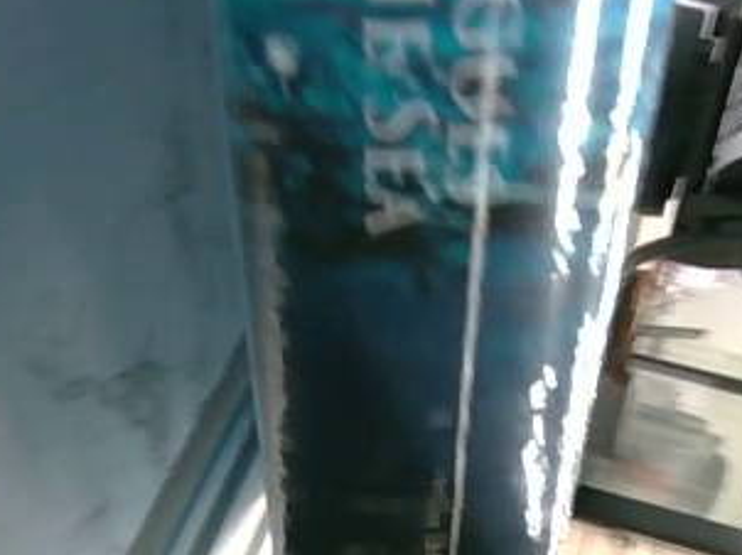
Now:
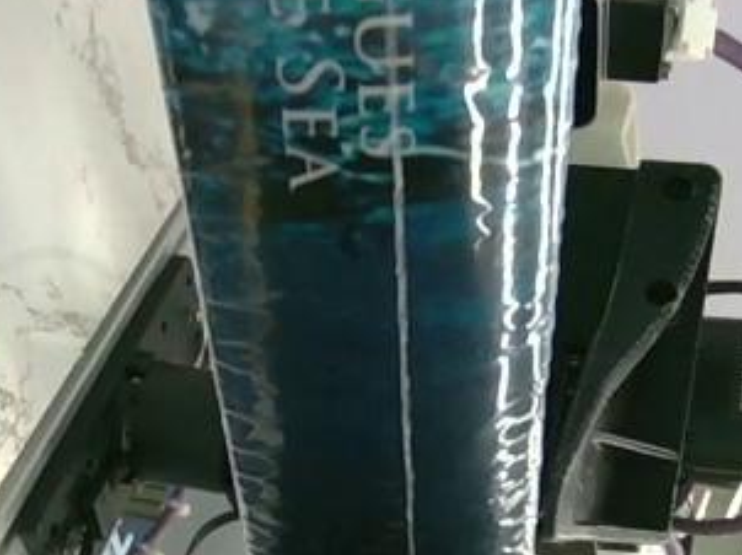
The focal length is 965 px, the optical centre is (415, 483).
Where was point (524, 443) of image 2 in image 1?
moved
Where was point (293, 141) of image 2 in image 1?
moved
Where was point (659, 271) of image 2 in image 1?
moved
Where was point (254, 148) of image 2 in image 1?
moved
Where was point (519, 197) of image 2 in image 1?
moved
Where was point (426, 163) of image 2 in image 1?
moved
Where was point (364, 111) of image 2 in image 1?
moved
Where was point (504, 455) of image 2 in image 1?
moved
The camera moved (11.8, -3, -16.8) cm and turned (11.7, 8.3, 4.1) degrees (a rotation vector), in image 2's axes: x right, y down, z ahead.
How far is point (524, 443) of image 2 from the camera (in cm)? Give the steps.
Match in image 1: it moved, so can't triangulate
Estimated depth ≈ 8.3 cm
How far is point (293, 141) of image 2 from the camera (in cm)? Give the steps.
Match in image 1: it moved, so can't triangulate
Estimated depth ≈ 6.2 cm
